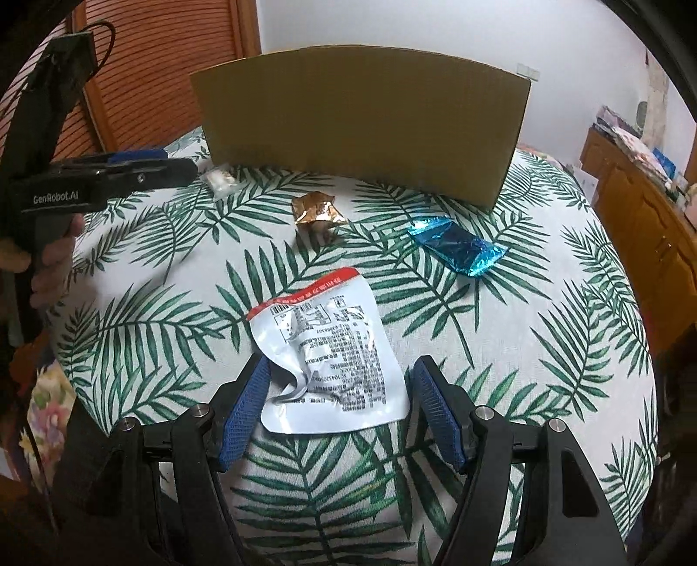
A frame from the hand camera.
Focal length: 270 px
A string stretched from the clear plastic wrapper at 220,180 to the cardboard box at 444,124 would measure 8.0 inches.
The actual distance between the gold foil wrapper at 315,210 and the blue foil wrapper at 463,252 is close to 3.9 inches.
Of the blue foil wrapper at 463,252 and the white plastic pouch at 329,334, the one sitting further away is the blue foil wrapper.
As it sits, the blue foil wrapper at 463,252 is 0.8 inches tall.
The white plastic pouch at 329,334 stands 0.9 inches high.
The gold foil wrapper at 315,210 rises 0.8 inches from the work surface.
